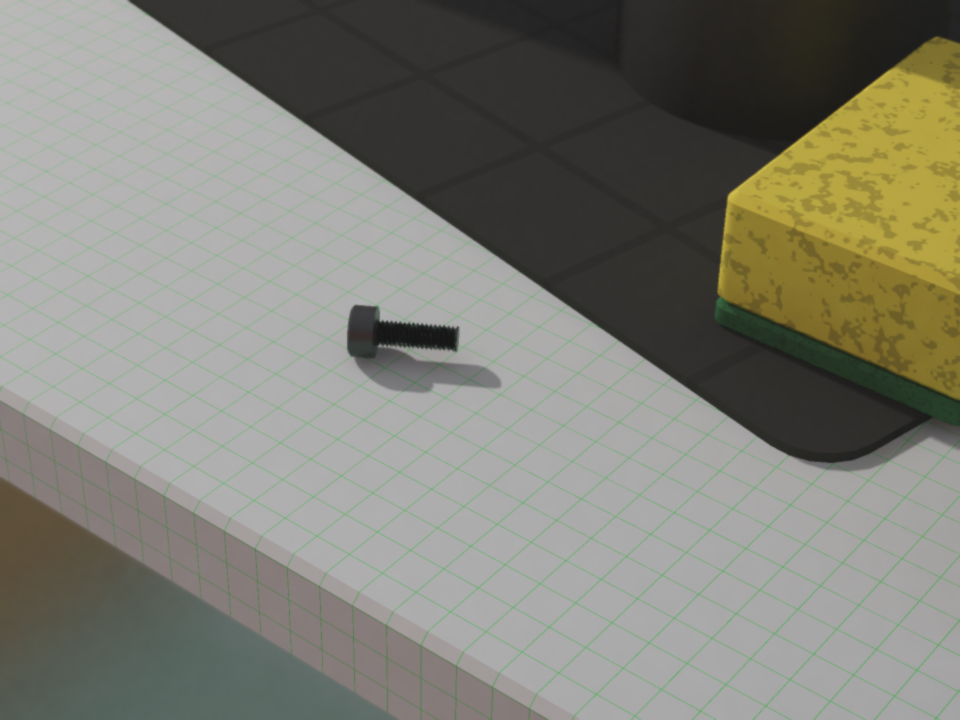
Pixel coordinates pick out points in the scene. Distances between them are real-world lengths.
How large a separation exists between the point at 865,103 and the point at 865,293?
6.2cm

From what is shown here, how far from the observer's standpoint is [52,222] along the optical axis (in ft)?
1.573

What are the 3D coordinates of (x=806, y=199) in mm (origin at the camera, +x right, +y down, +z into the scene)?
(69, -34, 425)

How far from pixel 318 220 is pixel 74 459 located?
3.73 inches

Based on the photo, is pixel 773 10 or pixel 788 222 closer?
pixel 788 222

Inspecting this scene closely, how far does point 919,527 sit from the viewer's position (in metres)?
0.397

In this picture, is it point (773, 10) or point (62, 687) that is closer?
point (773, 10)

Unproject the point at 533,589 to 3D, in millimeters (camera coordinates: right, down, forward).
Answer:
(10, 43, 381)

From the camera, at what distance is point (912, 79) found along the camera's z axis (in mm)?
468

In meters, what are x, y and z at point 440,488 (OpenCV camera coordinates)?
(-0.008, 0.026, 0.404)

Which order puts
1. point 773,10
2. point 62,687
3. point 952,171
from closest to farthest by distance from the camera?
1. point 952,171
2. point 773,10
3. point 62,687

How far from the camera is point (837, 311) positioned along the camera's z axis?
42.3cm

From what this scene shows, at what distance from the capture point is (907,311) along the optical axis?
41.1cm

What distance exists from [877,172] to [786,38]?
7.3 cm

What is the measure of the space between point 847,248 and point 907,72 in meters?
0.076

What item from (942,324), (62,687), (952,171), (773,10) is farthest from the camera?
(62,687)

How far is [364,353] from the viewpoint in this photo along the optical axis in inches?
17.06

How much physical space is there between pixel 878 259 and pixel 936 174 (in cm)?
3.5

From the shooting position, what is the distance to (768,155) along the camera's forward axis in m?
0.506

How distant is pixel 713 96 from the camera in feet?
1.674

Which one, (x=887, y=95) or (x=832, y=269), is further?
(x=887, y=95)

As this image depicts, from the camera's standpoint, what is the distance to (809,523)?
1.304 ft

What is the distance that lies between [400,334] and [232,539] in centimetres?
6.4
